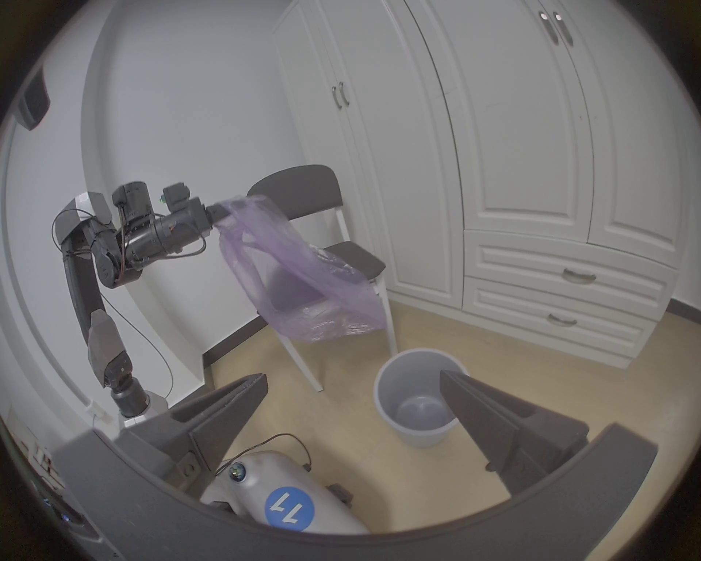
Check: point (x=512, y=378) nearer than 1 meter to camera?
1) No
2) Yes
2
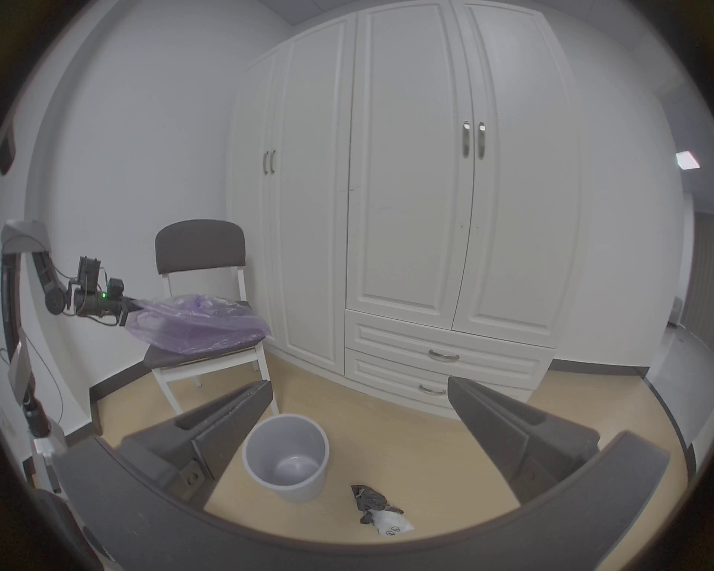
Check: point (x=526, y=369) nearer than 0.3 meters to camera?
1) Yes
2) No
2
